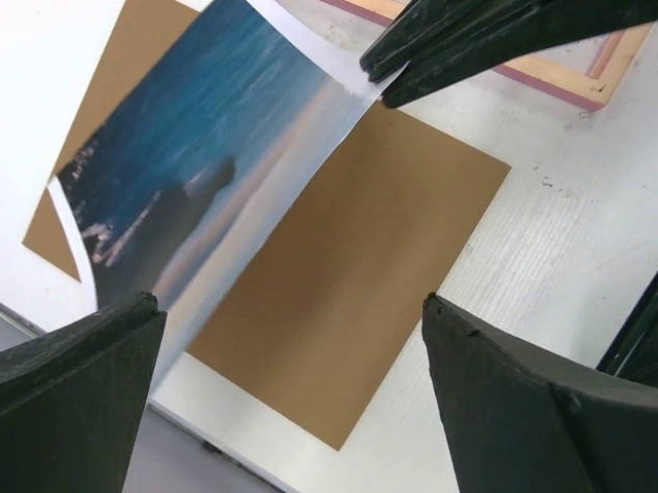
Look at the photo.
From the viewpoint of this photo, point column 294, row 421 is 43 cm away.
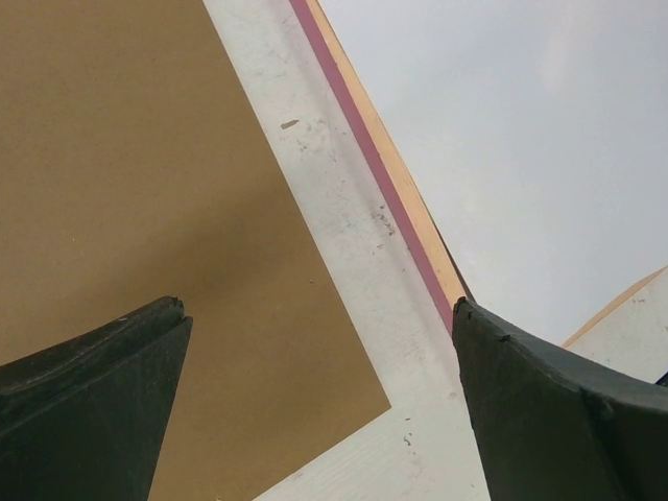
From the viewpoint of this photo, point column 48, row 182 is 25 cm away.
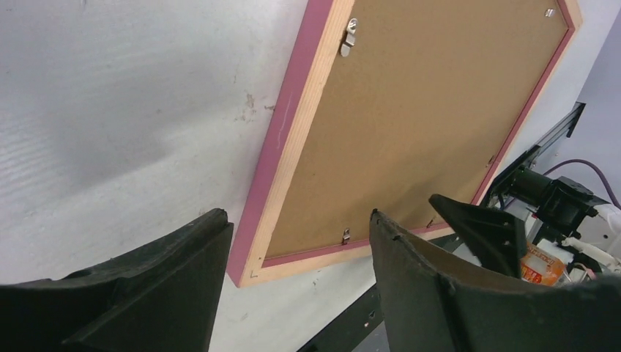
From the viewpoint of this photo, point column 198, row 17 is 15 cm away.
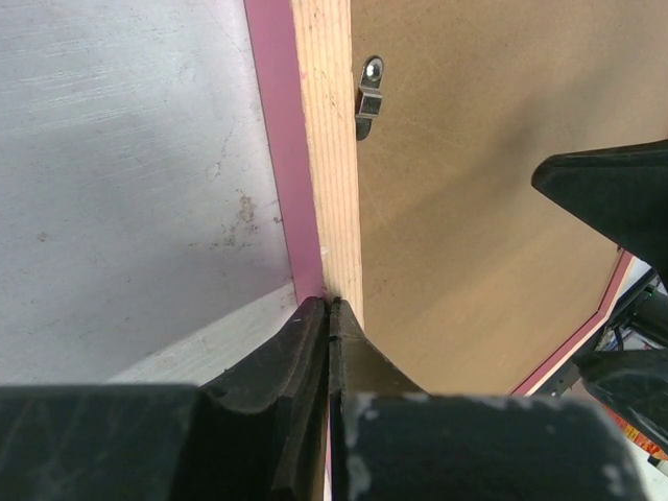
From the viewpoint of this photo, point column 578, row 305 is 39 cm away.
